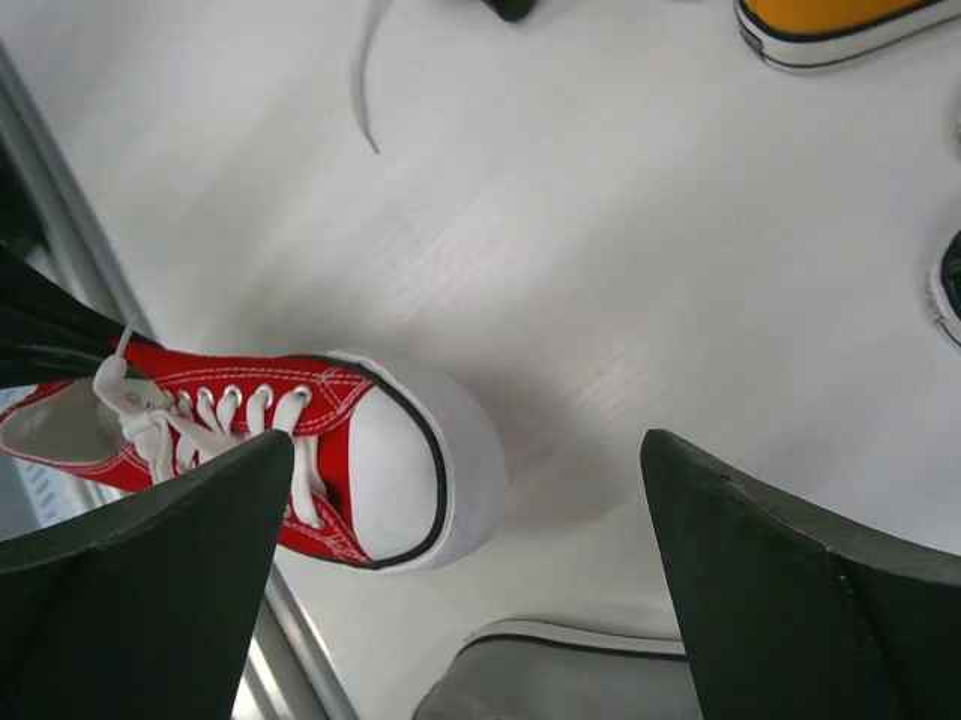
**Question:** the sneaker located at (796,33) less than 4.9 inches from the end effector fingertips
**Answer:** nope

